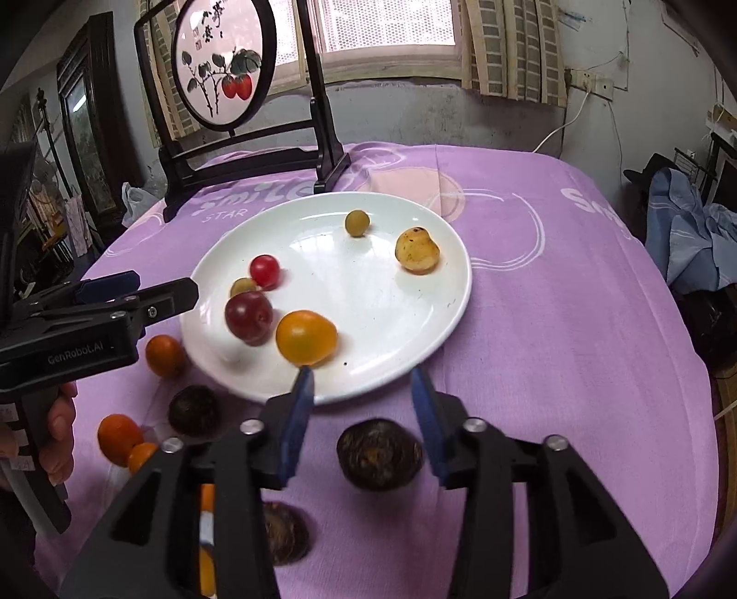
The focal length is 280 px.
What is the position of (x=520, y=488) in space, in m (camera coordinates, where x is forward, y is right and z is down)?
(0.118, 0.089, 0.107)

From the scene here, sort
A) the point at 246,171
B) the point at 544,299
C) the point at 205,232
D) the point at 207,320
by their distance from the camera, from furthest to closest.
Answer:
the point at 246,171 → the point at 205,232 → the point at 207,320 → the point at 544,299

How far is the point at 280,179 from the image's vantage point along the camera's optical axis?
0.44m

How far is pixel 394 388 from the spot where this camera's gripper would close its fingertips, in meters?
0.06

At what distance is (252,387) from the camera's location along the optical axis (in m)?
0.16

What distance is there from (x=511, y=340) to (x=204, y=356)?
8.91 inches

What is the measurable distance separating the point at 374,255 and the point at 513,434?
0.20 meters

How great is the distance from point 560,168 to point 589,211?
147 mm

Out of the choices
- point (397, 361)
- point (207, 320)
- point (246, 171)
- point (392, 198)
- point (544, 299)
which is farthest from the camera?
point (246, 171)

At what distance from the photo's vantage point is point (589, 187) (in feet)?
1.07

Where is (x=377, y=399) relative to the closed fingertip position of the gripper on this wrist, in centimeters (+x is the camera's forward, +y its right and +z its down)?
(4.9, 0.7, 2.8)

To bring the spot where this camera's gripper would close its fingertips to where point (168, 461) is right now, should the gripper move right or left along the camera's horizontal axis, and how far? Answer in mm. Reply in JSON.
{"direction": "left", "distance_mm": 56}

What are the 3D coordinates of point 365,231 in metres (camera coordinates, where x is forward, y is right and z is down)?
(0.294, 0.001, -0.074)

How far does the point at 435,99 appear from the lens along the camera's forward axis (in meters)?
0.76

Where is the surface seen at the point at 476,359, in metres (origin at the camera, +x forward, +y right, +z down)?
(0.183, 0.077, 0.040)

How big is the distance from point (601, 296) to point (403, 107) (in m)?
0.91

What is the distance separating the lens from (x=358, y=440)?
140 millimetres

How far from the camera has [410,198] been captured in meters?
0.33

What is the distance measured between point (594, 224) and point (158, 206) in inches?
31.22

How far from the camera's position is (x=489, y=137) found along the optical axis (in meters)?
0.81

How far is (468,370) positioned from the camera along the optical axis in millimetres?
179

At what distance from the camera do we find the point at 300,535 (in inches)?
4.30

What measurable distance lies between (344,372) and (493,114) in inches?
38.98

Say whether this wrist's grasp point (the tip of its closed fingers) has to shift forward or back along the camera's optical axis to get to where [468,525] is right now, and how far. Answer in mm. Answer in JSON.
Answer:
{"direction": "back", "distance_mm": 85}

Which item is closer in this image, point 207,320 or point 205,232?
point 207,320

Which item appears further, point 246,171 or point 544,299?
point 246,171

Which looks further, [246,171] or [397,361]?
[246,171]
